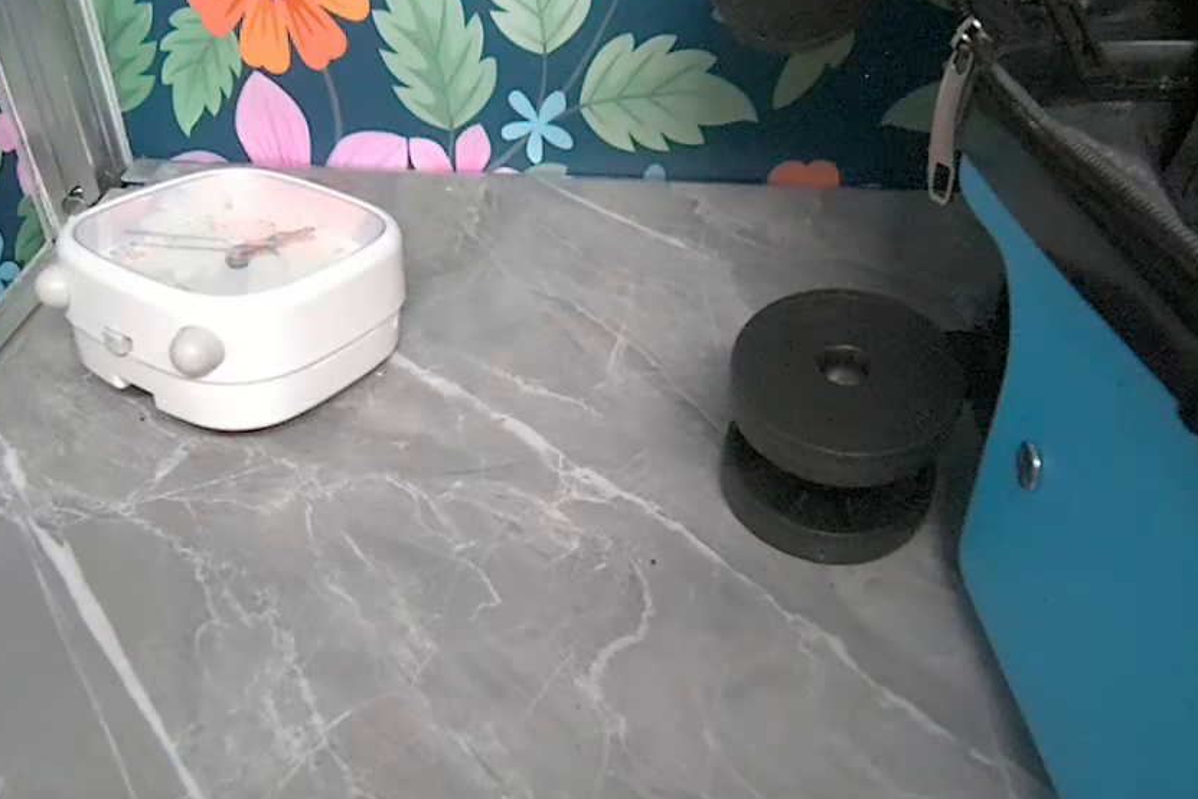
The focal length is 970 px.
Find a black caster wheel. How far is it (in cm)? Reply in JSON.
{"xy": [846, 381], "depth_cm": 25.4}
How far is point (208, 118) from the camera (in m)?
0.480
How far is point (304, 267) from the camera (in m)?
0.315
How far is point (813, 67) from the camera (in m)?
0.420
